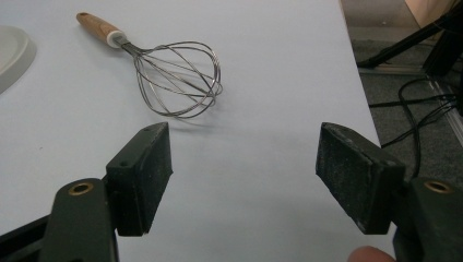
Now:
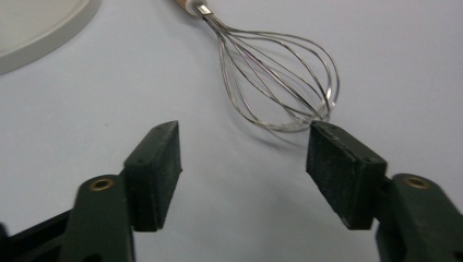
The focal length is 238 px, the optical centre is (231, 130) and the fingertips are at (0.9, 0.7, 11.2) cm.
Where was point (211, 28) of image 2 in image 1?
[130, 54]
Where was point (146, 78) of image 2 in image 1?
[77, 104]
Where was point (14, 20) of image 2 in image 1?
out of view
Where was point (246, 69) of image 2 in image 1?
[159, 78]
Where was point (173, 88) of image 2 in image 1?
[100, 108]
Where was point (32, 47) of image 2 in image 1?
out of view
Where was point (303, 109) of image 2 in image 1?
[199, 93]
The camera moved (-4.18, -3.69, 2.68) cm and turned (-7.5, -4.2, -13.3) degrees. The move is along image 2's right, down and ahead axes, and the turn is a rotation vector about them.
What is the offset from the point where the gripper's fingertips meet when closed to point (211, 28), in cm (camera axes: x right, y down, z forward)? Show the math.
Same point in image 1: (130, 54)
Lens distortion: small
With the camera's turn undone = (130, 54) rotated by (7.5, 4.2, 13.3) degrees = (169, 0)
Shift in x = 169 - 211 = -42 px
Pixels from centre = 169 - 231 = -62 px
Depth = (focal length × move right - pixels from centre × move ahead) / shift = (238 × (-4.18) - (-62) × 2.68) / (-42) = (-994.84 - (-166.16)) / (-42) = -828.68 / (-42) = 19.7 cm
Right of the camera = (x - centre x) × depth / focal length = (211 - 231) × 19.7 / 238 = -1.7 cm
Down from the camera = (y - centre y) × depth / focal length = (28 - 130) × 19.7 / 238 = -8.4 cm
Offset = (right, down, depth) - fingertips = (-1.7, -8.4, 19.7) - (0.9, 0.7, 11.2) = (-2.6, -9.1, 8.5) cm
Between the fingers? no
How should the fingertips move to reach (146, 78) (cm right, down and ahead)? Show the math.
Same point in image 1: (77, 104)
Lens distortion: small
With the camera's turn undone = (77, 104) rotated by (7.5, 4.2, 13.3) degrees = (110, 41)
Shift in y = 41 - 78 = -37 px
Pixels from centre = 41 - 130 = -89 px
Depth = (focal length × move down - pixels from centre × move ahead) / shift = (238 × (-3.69) - (-89) × 2.68) / (-37) = (-878.22 - (-238.52)) / (-37) = -639.7 / (-37) = 17.3 cm
Right of the camera = (x - centre x) × depth / focal length = (146 - 231) × 17.3 / 238 = -6.2 cm
Down from the camera = (y - centre y) × depth / focal length = (78 - 130) × 17.3 / 238 = -3.8 cm
Offset = (right, down, depth) - fingertips = (-6.2, -3.8, 17.3) - (0.9, 0.7, 11.2) = (-7.1, -4.5, 6.1) cm
Between the fingers? no
